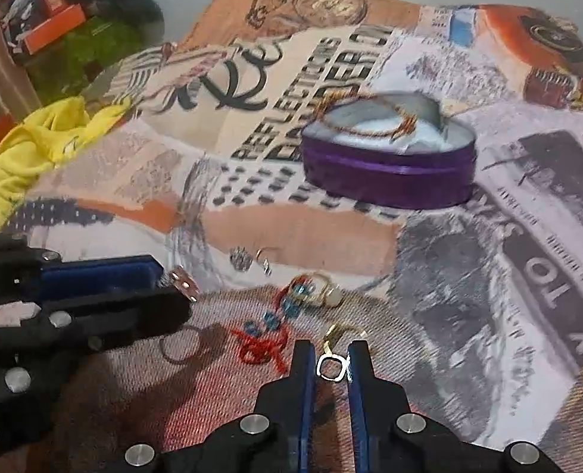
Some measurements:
What is the true 3D distance from point [552, 164] to point [564, 402]? Report lengths in inches. Roughly is fine. Spell it out. Answer: Seven inches.
What is the depth value of point [361, 426]? Report lengths in inches. Roughly is fine. Spell it out. Answer: Three inches.
Tell me how far into the scene point [564, 402] sits, measured from the camera. Report lengths in inches. Roughly is fine. Spell it out. Answer: Four inches.
Would you say point [552, 164] is behind point [454, 409], depth-wise, from the camera's view? (yes/no) Answer: Yes.
What distance separates point [544, 233] from the camera? Report lengths in inches. Roughly is fine. Spell it out. Answer: Six inches.
How far is point [504, 432] away from point [544, 233]? Report lengths in inches. Roughly is fine. Spell it out. Answer: Four inches.
